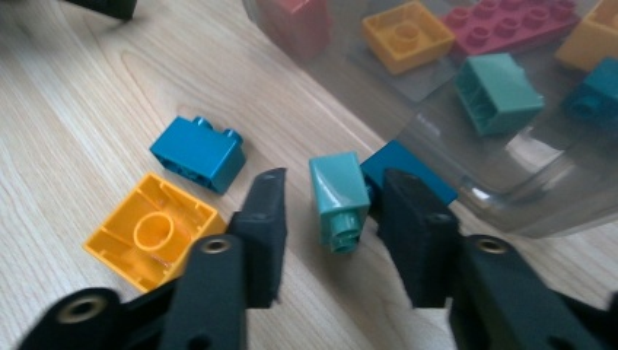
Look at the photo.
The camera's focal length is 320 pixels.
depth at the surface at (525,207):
0.10 m
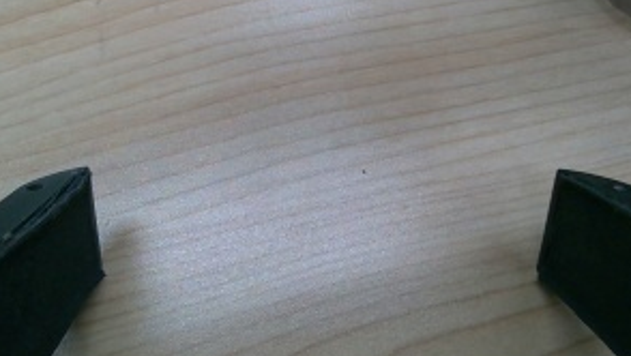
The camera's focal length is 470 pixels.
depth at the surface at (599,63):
0.13 m
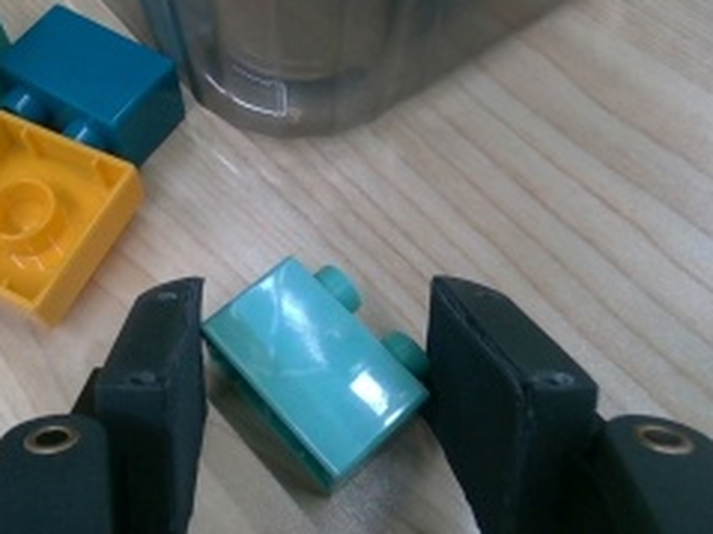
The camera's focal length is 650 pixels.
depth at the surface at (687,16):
0.16 m
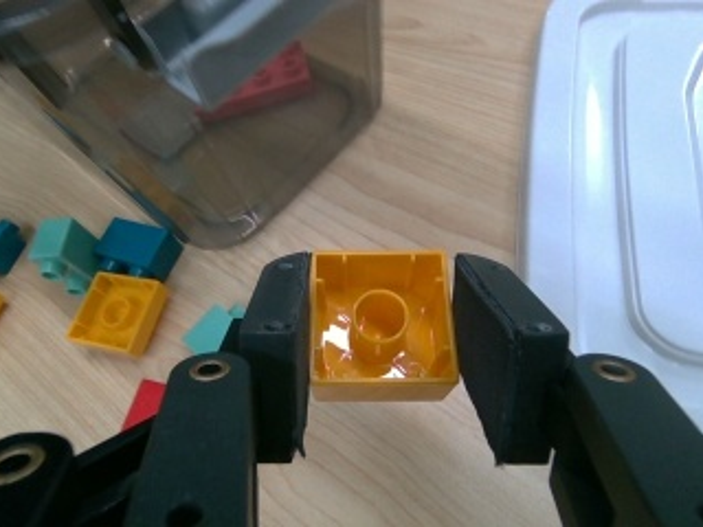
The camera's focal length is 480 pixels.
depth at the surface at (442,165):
0.22 m
